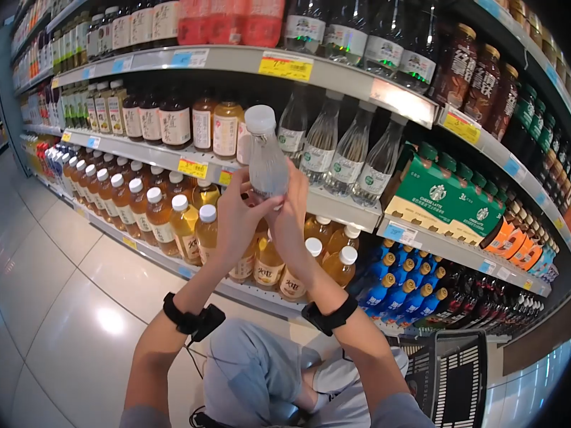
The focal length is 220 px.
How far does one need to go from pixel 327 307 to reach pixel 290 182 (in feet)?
0.635

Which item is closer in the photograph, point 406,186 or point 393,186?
point 406,186

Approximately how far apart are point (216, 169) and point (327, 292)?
1.127 feet

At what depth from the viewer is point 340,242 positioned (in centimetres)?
56.3

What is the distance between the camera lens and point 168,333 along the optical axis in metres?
0.233

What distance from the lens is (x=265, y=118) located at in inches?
8.58

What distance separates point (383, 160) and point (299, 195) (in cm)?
18.1

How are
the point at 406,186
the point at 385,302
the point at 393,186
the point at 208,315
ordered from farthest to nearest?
the point at 385,302
the point at 393,186
the point at 406,186
the point at 208,315

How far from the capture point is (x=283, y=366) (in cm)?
45.9

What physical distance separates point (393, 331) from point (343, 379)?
0.833ft

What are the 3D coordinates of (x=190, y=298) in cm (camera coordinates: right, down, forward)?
(-12.6, 11.5, 26.1)

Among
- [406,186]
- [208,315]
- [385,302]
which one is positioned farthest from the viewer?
[385,302]

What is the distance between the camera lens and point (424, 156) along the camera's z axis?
13.42 inches

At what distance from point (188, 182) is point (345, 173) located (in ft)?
1.395

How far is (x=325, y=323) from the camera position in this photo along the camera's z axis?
1.035ft

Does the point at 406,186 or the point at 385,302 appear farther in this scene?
the point at 385,302

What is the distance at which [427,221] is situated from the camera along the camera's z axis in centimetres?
41.7

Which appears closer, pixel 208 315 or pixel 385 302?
pixel 208 315

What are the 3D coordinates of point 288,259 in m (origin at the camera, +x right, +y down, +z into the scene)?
(0.005, 0.066, 0.317)

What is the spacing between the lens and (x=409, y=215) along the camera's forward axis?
0.428m

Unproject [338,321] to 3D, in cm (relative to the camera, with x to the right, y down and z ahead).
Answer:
(8.0, 15.7, 29.1)

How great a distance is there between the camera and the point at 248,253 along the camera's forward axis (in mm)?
535

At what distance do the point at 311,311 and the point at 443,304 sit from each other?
486mm
